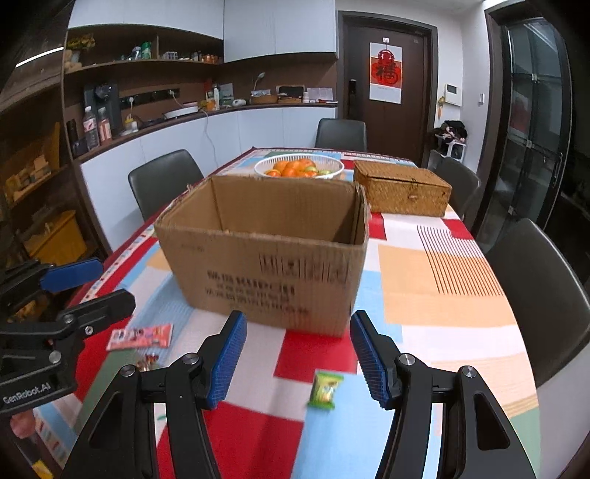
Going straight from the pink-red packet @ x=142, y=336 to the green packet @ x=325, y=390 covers 0.257 m.
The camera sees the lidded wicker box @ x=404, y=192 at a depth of 0.499 m.
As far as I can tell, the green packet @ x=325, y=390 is 0.208 m from the camera.
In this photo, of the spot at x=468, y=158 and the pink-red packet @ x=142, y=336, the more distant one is the spot at x=468, y=158.
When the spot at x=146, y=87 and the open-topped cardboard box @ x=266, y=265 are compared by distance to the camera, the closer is the open-topped cardboard box @ x=266, y=265.
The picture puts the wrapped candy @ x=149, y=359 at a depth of 0.228 m.
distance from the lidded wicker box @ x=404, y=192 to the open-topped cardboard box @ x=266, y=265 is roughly 0.438 m
